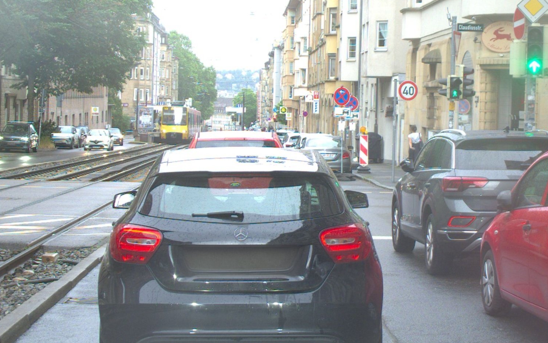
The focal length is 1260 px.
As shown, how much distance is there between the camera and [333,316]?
24.0ft

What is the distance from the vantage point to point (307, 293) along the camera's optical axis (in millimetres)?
7323

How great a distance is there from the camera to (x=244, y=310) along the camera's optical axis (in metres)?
7.34

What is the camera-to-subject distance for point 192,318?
24.0 ft

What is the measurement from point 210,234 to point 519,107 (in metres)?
28.4

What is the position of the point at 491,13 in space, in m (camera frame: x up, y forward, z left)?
(4.19, 33.60, -5.81)

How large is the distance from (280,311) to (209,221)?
26.0 inches

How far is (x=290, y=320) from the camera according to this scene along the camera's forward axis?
7.32 meters

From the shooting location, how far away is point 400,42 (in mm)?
55686

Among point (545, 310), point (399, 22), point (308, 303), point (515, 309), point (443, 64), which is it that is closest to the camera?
point (308, 303)

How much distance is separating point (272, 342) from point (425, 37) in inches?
1617

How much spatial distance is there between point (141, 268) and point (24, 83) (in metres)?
73.7

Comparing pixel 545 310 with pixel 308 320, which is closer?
pixel 308 320

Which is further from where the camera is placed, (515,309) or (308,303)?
(515,309)

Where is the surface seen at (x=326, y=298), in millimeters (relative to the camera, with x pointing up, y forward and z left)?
(-740, 7390, -305)

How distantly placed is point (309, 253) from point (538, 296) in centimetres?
250

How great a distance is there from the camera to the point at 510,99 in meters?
34.4

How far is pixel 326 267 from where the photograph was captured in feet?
24.2

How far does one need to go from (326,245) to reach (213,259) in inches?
26.1

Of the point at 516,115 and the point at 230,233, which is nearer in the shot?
the point at 230,233

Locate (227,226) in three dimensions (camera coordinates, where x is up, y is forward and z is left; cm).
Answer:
(-32, 735, 27)

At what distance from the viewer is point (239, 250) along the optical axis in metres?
7.33

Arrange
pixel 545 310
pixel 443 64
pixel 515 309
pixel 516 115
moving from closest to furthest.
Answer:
pixel 545 310, pixel 515 309, pixel 516 115, pixel 443 64
